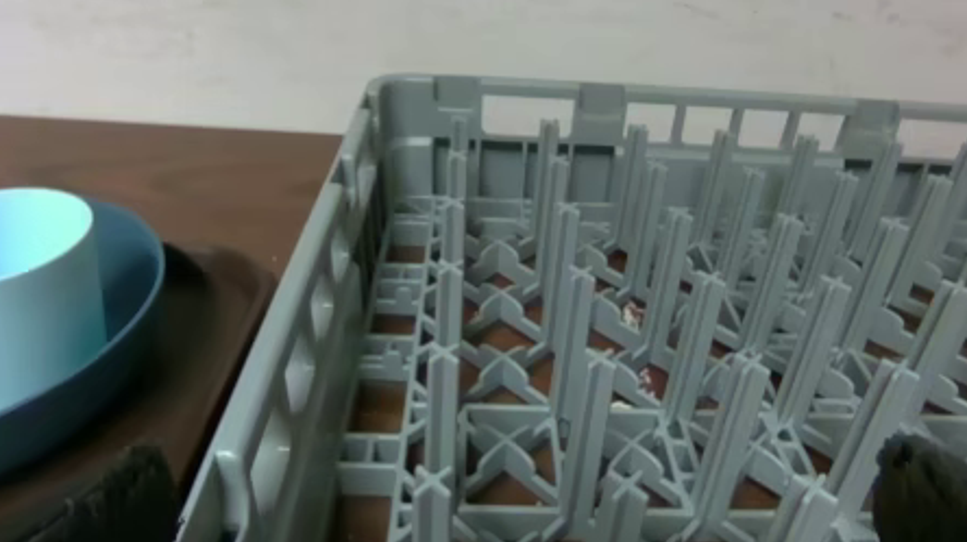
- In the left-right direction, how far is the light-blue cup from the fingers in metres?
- Left by 0.20 m
